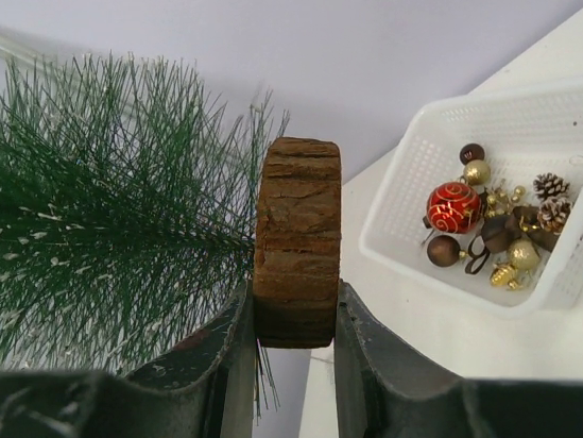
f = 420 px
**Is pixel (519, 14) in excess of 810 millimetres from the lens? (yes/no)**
no

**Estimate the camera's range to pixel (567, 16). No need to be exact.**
about 617 millimetres

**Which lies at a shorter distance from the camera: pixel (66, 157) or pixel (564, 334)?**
pixel (66, 157)

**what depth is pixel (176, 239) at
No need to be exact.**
about 167 millimetres

